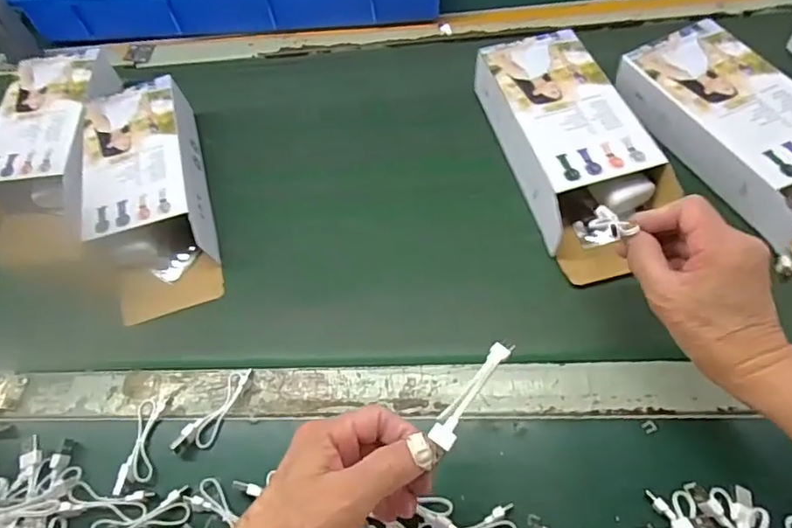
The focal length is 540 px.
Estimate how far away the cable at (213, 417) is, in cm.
42.0
